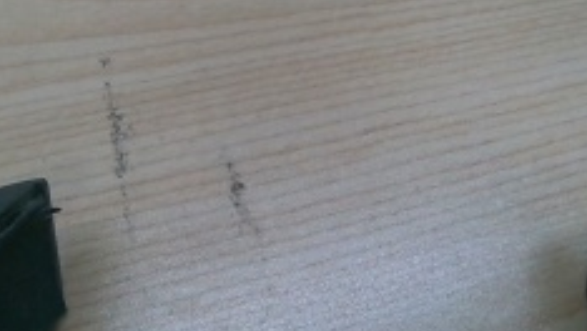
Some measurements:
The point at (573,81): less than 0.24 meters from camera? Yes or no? yes
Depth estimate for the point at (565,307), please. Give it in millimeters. approx. 99 millimeters
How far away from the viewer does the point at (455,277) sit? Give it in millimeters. approx. 101 millimeters
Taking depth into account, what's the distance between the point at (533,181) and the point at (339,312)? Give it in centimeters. approx. 4.7 centimeters
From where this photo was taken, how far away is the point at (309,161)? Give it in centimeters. approx. 11.0 centimeters
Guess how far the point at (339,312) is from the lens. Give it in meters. approx. 0.097 meters
